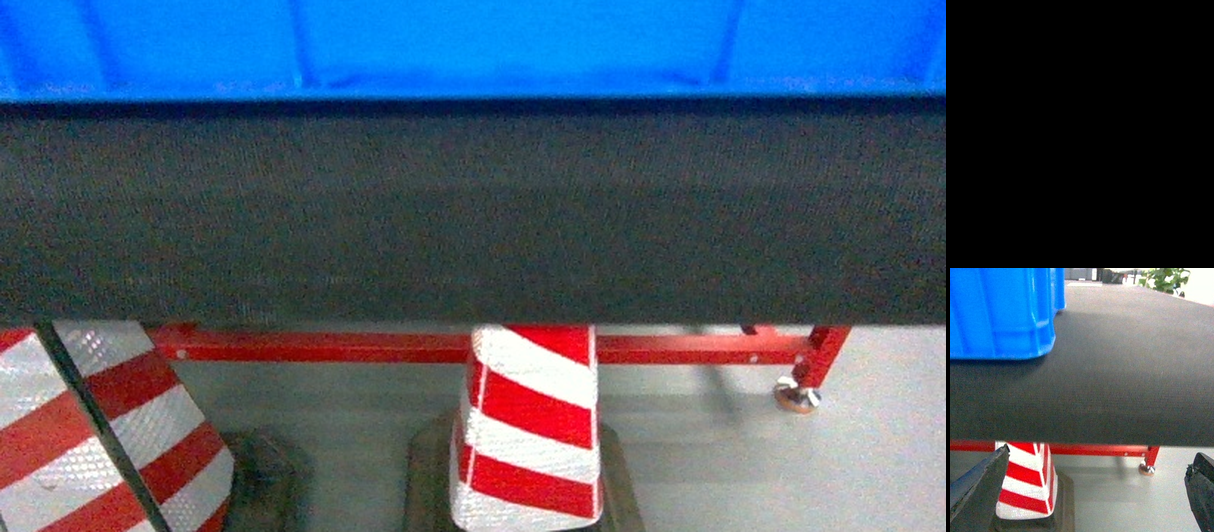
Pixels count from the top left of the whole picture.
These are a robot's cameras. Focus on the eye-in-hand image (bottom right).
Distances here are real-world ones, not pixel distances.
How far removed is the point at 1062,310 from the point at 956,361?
323mm

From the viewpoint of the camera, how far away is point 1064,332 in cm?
32.7

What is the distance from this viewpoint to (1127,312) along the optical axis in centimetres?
50.2

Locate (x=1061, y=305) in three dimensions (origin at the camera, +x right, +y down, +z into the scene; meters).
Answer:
(-0.041, -0.194, 0.450)

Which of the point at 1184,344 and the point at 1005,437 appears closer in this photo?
the point at 1005,437

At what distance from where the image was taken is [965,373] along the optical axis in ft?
0.665

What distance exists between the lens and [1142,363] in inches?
9.27

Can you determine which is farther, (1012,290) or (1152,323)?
(1152,323)

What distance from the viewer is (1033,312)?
7.25 inches

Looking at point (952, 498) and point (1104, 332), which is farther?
point (1104, 332)

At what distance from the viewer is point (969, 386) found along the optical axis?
0.195 m

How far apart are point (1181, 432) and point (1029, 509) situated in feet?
2.381

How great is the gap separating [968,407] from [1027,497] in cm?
65.6

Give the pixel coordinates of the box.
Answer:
(972, 312)

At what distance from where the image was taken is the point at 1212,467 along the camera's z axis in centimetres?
8.7

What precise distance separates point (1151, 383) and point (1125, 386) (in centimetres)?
2.6

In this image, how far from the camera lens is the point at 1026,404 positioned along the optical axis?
19.2 cm

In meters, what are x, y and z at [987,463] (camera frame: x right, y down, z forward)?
(-0.037, 0.025, 0.084)
